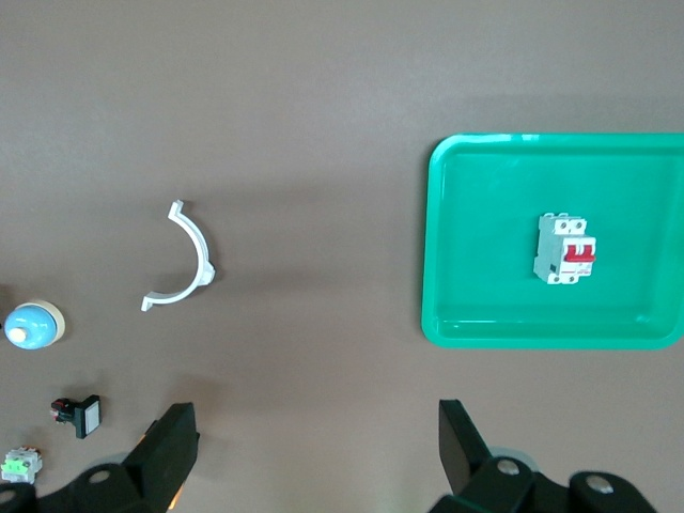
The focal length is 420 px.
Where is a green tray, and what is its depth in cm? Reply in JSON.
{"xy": [449, 310], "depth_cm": 54.4}
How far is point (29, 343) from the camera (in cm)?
53.0
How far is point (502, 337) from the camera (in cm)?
52.9
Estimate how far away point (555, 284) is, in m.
0.531
